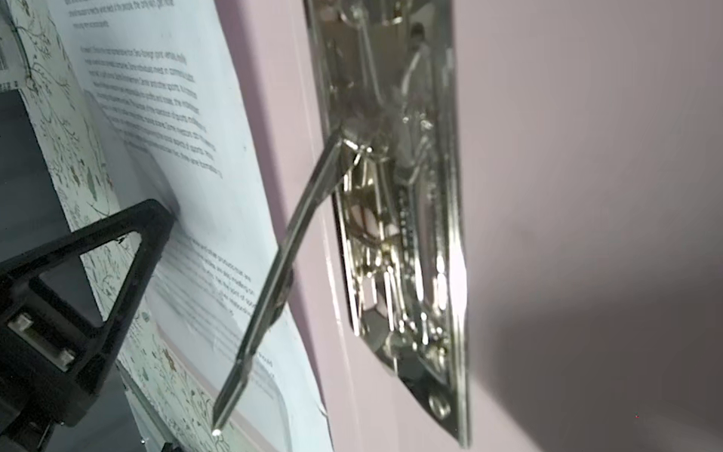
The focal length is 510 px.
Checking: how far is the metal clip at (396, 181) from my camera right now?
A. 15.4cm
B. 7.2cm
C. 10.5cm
C
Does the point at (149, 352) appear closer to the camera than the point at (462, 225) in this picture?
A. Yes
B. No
B
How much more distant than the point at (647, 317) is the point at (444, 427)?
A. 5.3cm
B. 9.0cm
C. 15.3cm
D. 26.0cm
A
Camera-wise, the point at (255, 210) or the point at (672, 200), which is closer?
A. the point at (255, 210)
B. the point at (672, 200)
B
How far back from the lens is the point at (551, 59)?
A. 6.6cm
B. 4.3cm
A
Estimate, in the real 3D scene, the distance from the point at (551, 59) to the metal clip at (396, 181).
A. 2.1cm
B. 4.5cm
B
